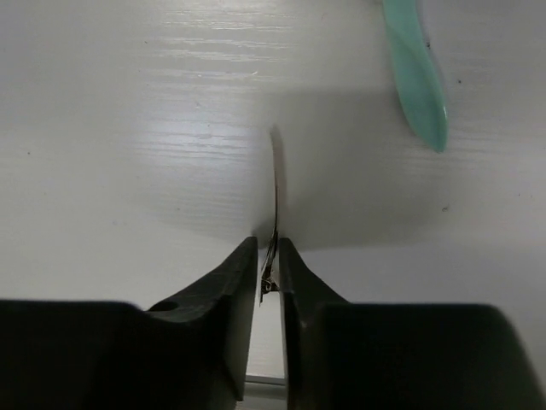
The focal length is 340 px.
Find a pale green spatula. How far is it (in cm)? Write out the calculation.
Location: (415, 77)
Edges: (395, 80), (435, 69)
Size in pixels = √((435 - 395)² + (80 - 69)²) = 41 px
Physical size ≈ 1.2 cm
Depth = focal length · physical size / size in pixels = 340 · 1.2 / 41 = 10.0 cm
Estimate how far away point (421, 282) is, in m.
0.15
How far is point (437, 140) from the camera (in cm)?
11.2
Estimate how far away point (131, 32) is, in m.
0.10
